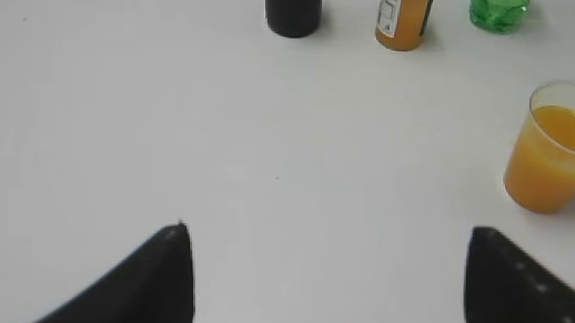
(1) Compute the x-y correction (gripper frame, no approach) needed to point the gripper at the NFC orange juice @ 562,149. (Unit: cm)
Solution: Go 16.6 centimetres right and 8.0 centimetres down.
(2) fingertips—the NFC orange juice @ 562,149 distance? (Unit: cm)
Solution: Close to 31.1 centimetres.
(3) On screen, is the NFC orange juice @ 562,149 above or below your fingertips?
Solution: In the photo, the NFC orange juice @ 562,149 is above the fingertips.
